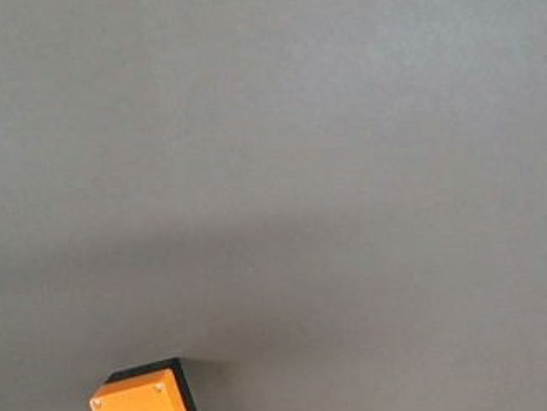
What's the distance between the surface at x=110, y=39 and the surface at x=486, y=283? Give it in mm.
411 mm.
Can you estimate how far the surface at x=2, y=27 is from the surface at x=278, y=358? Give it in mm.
391 mm.
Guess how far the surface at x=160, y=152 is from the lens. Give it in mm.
614 mm.
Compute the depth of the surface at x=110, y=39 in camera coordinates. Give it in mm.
604 mm.
